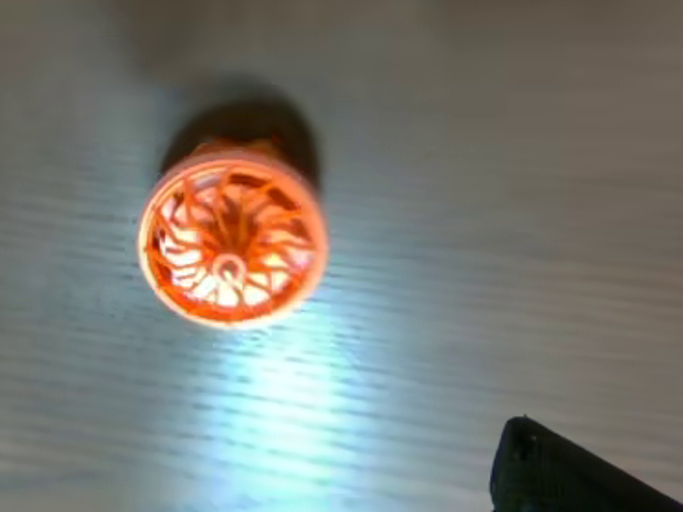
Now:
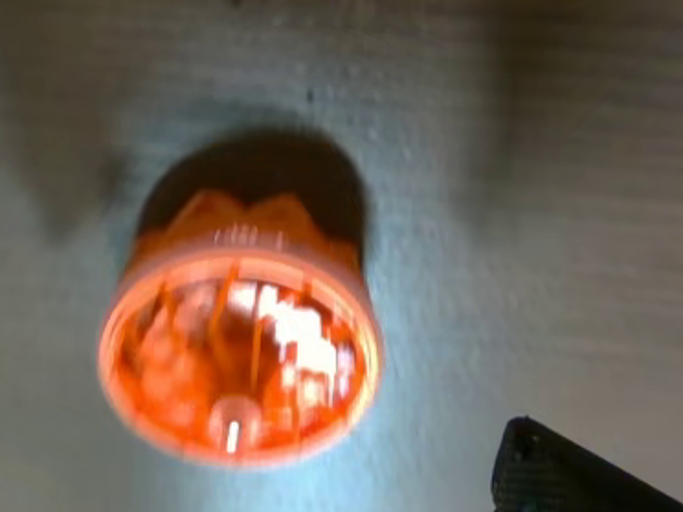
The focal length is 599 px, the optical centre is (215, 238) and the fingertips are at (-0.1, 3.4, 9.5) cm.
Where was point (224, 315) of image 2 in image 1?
[222, 205]
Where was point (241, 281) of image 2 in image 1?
[232, 182]
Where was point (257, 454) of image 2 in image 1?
[243, 310]
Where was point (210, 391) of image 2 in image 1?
[212, 256]
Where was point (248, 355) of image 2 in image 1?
[238, 230]
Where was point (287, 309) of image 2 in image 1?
[262, 201]
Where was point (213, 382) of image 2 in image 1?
[214, 249]
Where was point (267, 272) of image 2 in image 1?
[248, 176]
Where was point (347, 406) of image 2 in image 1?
[307, 274]
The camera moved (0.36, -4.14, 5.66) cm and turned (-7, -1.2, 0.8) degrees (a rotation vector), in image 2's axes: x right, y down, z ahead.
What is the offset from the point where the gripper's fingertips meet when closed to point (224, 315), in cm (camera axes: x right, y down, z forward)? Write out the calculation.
Same point in image 1: (222, 205)
Lens distortion: small
Corrected for the turn = (222, 205) rotated by (7, 1.2, -0.8) degrees = (234, 131)
Disparity in y = 131 - 315 = -184 px
Pixels from centre = 131 - 238 = -107 px
Depth = (focal length * move down - pixels from centre * move ahead) / disparity = (599 * (-4.14) - (-107) * 5.66) / (-184) = (-2479.86 - (-605.62)) / (-184) = -1874.24 / (-184) = 10.2 cm
Right of the camera = (x - centre x) * depth / focal length = (224 - 215) * 10.2 / 599 = 0.2 cm
Down from the camera = (y - centre y) * depth / focal length = (315 - 238) * 10.2 / 599 = 1.3 cm
Offset = (right, down, depth) - fingertips = (0.2, 1.3, 10.2) - (-0.1, 3.4, 9.5) = (0.3, -2.1, 0.7) cm
Between the fingers? no
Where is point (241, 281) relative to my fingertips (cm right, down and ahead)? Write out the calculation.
Same point in image 1: (232, 182)
Lens distortion: small
Corrected for the turn = (232, 182) rotated by (7, 1.2, -0.8) degrees = (244, 107)
Disparity in y = 107 - 281 = -174 px
Pixels from centre = 107 - 238 = -131 px
Depth = (focal length * move down - pixels from centre * move ahead) / disparity = (599 * (-4.14) - (-131) * 5.66) / (-174) = (-2479.86 - (-741.46)) / (-174) = -1738.4 / (-174) = 10.0 cm
Right of the camera = (x - centre x) * depth / focal length = (241 - 215) * 10.0 / 599 = 0.4 cm
Down from the camera = (y - centre y) * depth / focal length = (281 - 238) * 10.0 / 599 = 0.7 cm
Offset = (right, down, depth) - fingertips = (0.4, 0.7, 10.0) - (-0.1, 3.4, 9.5) = (0.5, -2.7, 0.5) cm
Between the fingers? no
